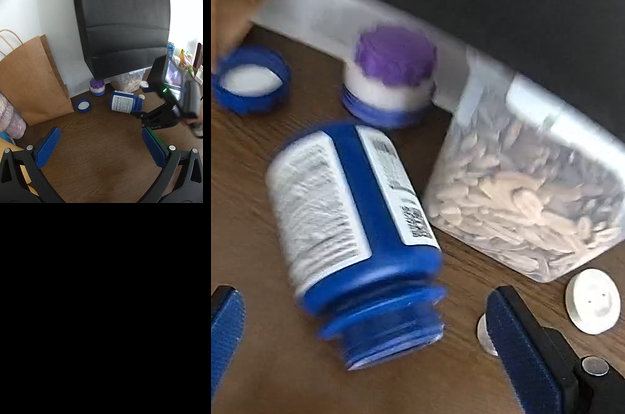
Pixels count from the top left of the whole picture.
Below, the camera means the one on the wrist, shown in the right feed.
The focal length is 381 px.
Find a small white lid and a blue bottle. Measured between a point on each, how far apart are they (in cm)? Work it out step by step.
Small white lid: pixel (594, 299), depth ≈ 19.1 cm
Blue bottle: pixel (354, 225), depth ≈ 13.7 cm
Offset in the image plane ≈ 15.1 cm
Depth offset = 19.1 − 13.7 = 5.4 cm
Total distance = √(offset in the image plane² + depth offset²) = √(15.1² + 5.4²) = 16.0 cm
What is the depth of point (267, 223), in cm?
19.7
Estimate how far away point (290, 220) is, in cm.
15.4
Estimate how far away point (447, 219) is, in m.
0.20
